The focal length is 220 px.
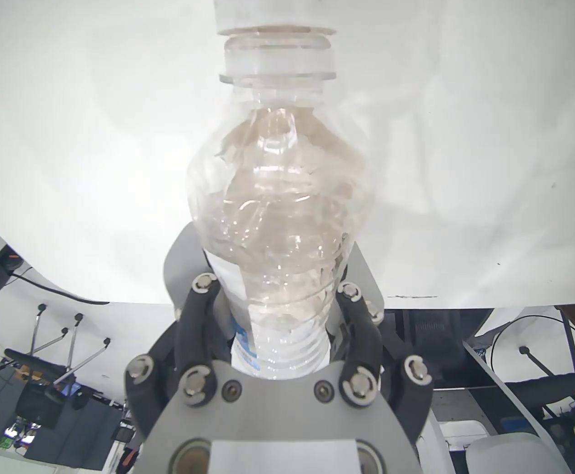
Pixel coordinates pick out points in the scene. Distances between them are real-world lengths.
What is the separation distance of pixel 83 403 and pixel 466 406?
17.601ft

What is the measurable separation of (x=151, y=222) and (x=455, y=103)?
17.4 cm

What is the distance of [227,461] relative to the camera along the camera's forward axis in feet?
0.144

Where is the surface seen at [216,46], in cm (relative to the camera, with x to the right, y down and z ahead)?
(-2.7, -7.4, 7.9)

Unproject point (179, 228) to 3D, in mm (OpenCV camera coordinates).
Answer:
(-72, -5, 142)

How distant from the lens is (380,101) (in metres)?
0.087

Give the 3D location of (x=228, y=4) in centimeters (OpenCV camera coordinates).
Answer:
(-2.1, -8.2, 7.0)

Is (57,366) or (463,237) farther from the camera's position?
(57,366)

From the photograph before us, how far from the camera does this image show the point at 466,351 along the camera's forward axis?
1.986 ft

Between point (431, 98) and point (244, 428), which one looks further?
point (431, 98)

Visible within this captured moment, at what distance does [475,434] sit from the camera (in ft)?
1.533

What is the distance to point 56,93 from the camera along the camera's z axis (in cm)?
9.2

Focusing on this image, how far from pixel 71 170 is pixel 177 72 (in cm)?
9.6

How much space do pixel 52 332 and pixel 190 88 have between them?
3.021 metres

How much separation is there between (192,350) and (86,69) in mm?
128

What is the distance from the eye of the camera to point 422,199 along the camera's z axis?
0.114 meters

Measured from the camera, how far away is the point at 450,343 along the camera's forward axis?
0.615 meters

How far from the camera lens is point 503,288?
0.504 ft

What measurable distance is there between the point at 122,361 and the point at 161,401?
2.990m

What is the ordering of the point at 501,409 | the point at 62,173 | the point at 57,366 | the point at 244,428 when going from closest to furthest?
the point at 244,428 < the point at 62,173 < the point at 501,409 < the point at 57,366

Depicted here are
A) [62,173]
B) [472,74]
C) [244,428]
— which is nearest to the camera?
[244,428]

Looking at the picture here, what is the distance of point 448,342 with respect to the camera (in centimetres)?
61.6
